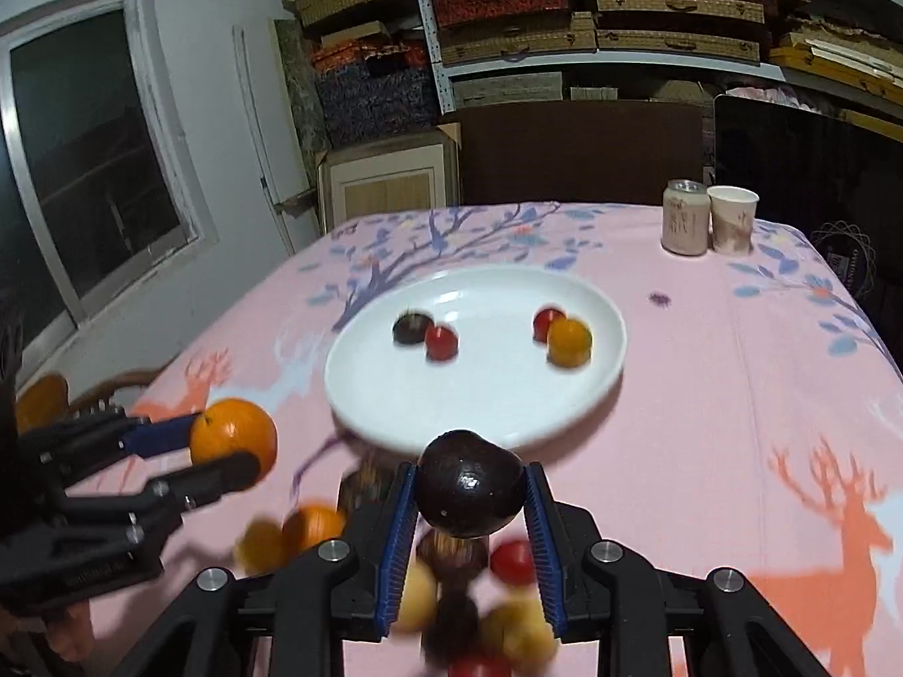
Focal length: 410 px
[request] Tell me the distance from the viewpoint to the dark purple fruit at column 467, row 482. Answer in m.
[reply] Roughly 0.105 metres.
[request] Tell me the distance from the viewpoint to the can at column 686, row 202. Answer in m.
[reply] Roughly 0.431 metres.
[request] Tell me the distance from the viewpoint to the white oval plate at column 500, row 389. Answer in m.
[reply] Roughly 0.331 metres.
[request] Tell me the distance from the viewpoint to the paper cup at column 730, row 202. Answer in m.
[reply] Roughly 0.410 metres.
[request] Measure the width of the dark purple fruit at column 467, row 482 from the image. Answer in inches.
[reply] Roughly 1.2 inches.
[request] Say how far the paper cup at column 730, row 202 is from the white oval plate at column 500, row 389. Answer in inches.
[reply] Roughly 15.1 inches.
